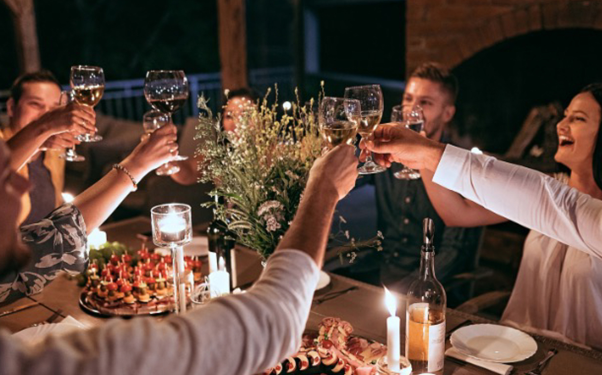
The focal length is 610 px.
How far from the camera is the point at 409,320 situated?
1.43 m

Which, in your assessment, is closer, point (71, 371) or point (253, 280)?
point (71, 371)

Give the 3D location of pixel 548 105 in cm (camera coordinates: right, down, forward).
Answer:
(165, -55, 404)

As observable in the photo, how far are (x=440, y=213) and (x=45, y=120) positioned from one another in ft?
4.76

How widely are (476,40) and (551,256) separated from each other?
6.88 ft

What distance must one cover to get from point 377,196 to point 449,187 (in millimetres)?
1179

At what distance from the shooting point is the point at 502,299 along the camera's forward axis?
2.16 meters

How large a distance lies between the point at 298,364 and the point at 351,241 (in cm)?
34

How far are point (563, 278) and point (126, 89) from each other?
7.24 m

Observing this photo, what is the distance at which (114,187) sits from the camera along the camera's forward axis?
1.62 m

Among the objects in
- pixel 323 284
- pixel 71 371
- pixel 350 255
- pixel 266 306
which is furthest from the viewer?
pixel 323 284

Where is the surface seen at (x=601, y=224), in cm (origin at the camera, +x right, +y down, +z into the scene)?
(70, 9, 141)

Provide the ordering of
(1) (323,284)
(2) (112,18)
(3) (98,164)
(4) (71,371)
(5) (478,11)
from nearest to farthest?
1. (4) (71,371)
2. (1) (323,284)
3. (5) (478,11)
4. (3) (98,164)
5. (2) (112,18)

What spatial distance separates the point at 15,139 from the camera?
184cm

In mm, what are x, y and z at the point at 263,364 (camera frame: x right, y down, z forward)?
(-56, 264, 902)

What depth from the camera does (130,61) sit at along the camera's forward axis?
1129 cm

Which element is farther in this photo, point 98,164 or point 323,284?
point 98,164

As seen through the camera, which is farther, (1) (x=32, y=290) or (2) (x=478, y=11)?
(2) (x=478, y=11)

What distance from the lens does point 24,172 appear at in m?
2.53

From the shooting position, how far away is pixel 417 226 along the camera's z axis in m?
2.65

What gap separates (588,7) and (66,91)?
2.77m

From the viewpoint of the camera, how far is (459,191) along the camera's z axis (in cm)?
161

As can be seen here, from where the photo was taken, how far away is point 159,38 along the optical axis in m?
11.4
